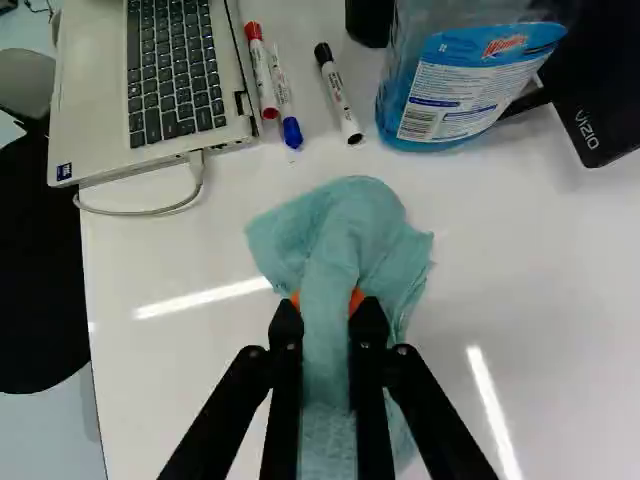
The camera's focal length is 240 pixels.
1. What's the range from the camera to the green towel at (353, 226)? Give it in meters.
0.149 meters
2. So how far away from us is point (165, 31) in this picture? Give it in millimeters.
270 millimeters
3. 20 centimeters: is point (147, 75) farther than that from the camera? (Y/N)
Y
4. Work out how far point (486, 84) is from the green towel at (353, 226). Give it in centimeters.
13.7 centimeters
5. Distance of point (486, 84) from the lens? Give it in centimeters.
16.2 centimeters
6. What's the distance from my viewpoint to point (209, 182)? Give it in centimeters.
24.6 centimeters
